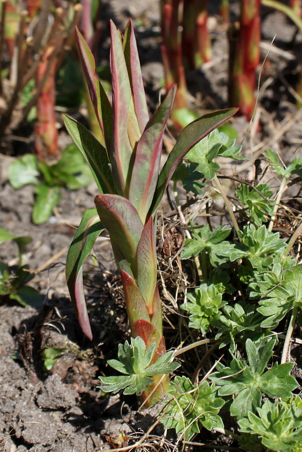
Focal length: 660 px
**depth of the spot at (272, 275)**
around 36.7 cm

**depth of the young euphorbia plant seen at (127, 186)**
around 34.1 cm

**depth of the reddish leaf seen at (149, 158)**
around 33.3 cm

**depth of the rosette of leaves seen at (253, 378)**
around 34.5 cm

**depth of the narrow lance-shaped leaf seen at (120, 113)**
around 32.2 cm

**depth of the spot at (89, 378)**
around 43.0 cm

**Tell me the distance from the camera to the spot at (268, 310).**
around 35.5 cm

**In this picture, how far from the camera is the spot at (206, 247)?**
around 39.8 cm

